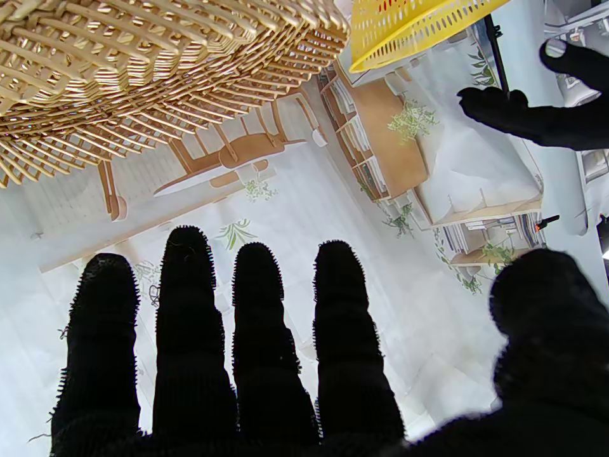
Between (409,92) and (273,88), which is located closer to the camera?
(273,88)

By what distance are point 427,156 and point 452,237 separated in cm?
27.8

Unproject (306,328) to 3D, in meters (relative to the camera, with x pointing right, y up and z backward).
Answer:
(0.001, -0.222, -0.773)

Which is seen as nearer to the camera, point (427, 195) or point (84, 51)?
point (84, 51)

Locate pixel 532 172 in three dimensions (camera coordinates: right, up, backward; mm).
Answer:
(771, 191, -1259)

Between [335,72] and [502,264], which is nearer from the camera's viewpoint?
[335,72]

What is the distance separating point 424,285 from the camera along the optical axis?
40.17 inches

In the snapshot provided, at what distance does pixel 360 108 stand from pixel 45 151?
906 millimetres

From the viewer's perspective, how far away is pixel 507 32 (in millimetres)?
1288

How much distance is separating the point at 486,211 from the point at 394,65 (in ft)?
1.841

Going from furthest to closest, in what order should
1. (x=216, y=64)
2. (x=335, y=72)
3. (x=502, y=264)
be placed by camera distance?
(x=502, y=264) → (x=335, y=72) → (x=216, y=64)

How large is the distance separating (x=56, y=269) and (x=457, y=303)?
105.1 centimetres

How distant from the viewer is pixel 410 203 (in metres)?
1.119

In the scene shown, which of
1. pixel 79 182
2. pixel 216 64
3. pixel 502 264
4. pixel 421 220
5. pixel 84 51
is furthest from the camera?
pixel 502 264

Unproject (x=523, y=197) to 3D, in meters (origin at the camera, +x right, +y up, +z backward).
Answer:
(0.731, 0.105, -1.239)

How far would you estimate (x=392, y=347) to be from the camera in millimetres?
905

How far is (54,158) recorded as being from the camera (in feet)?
0.973

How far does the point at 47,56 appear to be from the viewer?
5.87 inches

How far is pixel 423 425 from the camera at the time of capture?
36.43 inches

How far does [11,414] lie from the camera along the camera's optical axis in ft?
1.639

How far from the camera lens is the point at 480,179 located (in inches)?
47.36

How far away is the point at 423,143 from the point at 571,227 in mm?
1314

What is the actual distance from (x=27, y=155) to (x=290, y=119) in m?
0.681
